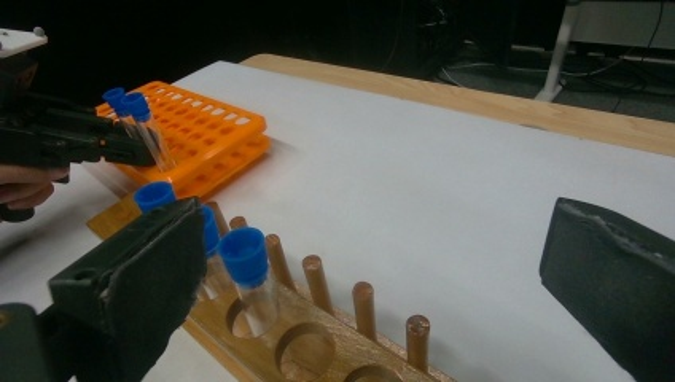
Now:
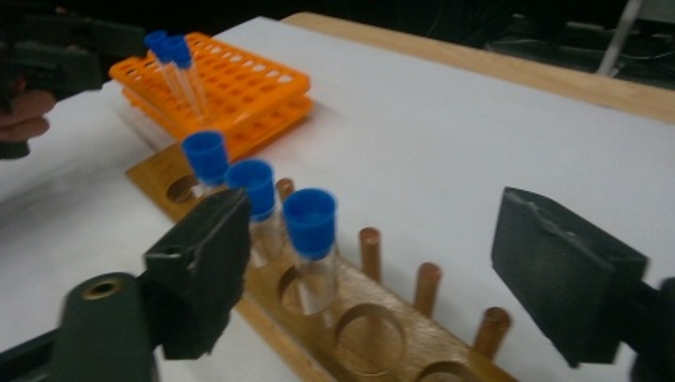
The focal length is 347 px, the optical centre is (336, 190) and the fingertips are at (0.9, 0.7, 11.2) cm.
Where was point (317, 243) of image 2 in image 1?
[250, 273]
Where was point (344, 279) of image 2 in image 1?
[284, 303]
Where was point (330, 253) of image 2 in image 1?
[267, 282]
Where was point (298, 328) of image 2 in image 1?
[243, 351]
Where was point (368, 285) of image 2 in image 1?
[306, 306]
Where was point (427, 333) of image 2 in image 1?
[354, 343]
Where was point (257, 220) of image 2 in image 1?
[204, 258]
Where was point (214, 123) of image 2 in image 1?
[174, 167]
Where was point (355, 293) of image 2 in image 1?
[295, 315]
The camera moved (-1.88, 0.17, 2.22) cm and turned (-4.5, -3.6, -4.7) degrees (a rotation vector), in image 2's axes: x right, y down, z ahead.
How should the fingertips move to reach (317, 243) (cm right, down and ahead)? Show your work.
Match in image 1: (250, 273)
Lens distortion: small
Without the rotation = (250, 273) rotated by (4.5, 3.6, 4.7) degrees = (269, 238)
Parallax in x = 269 - 317 = -48 px
Pixels from centre = 269 - 336 = -67 px
Depth = (focal length * move right - pixels from centre * move ahead) / parallax = (347 * (-1.88) - (-67) * 2.22) / (-48) = (-652.36 - (-148.74)) / (-48) = -503.62 / (-48) = 10.5 cm
Right of the camera = (x - centre x) * depth / focal length = (317 - 336) * 10.5 / 347 = -0.6 cm
Down from the camera = (y - centre y) * depth / focal length = (243 - 190) * 10.5 / 347 = 1.6 cm
Offset = (right, down, depth) - fingertips = (-0.6, 1.6, 10.5) - (0.9, 0.7, 11.2) = (-1.5, 0.9, -0.7) cm
Between the fingers? yes
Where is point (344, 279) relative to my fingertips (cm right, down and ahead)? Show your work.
Match in image 1: (284, 303)
Lens distortion: small
Without the rotation = (284, 303) rotated by (4.5, 3.6, 4.7) degrees = (299, 269)
Parallax in x = 299 - 344 = -45 px
Pixels from centre = 299 - 336 = -37 px
Depth = (focal length * move right - pixels from centre * move ahead) / parallax = (347 * (-1.88) - (-37) * 2.22) / (-45) = (-652.36 - (-82.14)) / (-45) = -570.22 / (-45) = 12.7 cm
Right of the camera = (x - centre x) * depth / focal length = (344 - 336) * 12.7 / 347 = 0.3 cm
Down from the camera = (y - centre y) * depth / focal length = (279 - 190) * 12.7 / 347 = 3.3 cm
Offset = (right, down, depth) - fingertips = (0.3, 3.3, 12.7) - (0.9, 0.7, 11.2) = (-0.6, 2.6, 1.5) cm
Between the fingers? no
